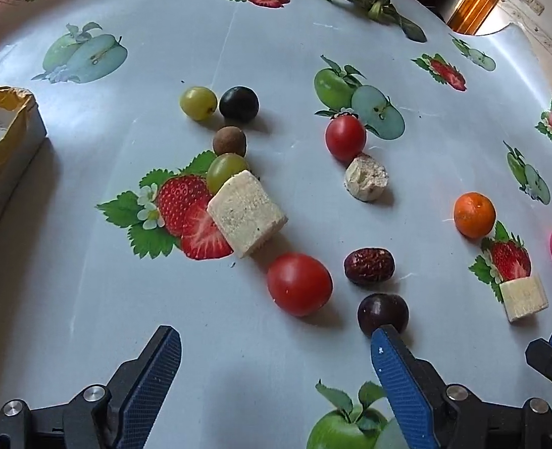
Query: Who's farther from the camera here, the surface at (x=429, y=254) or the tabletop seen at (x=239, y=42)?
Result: The tabletop seen at (x=239, y=42).
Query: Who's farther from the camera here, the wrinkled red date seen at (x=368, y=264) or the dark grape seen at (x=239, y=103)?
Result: The dark grape.
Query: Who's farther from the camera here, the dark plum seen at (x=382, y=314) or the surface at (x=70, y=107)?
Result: The surface at (x=70, y=107).
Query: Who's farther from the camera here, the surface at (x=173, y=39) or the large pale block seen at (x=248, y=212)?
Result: The surface at (x=173, y=39).
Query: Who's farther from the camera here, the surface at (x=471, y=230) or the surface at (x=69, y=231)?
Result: The surface at (x=471, y=230).
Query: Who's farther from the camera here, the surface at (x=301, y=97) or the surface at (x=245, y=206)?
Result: The surface at (x=301, y=97).
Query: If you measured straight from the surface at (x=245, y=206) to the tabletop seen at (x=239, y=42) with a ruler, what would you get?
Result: 0.18 m.
